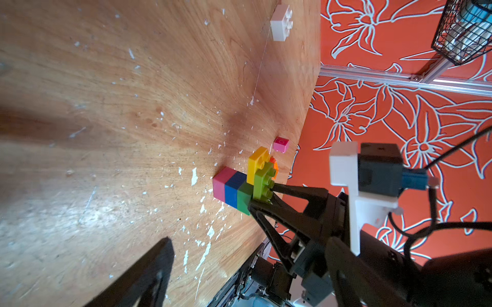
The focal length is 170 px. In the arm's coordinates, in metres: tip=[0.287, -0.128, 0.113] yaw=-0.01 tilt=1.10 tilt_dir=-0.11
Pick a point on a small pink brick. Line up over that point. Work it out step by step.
Small pink brick: at (224, 175)
Spot straight below the gripper: (137, 186)
Gap right in the image ≈ 0.096 m
Gap up in the image ≈ -0.058 m, ignoring height (the point only appears above the landing spot because of the viewpoint)
Image right, in the arm's axes = (cos(yaw), sin(yaw)) = (cos(-0.01), sin(-0.01)) = (1.000, -0.010)
Image up, in the arm's axes = (-sin(yaw), cos(yaw)) = (0.010, 1.000)
Move = gap right · image right + gap up · image up = 0.096 · (1.000, -0.010) + (-0.058) · (0.010, 1.000) = (0.095, -0.059) m
Target = tip + move = (0.287, -0.128) + (0.095, -0.059) = (0.382, -0.187) m
Distance to move = √(0.095² + (-0.059)²) = 0.112 m
Lined up before the move (within 0.02 m)? 0.112 ≥ 0.02, so no
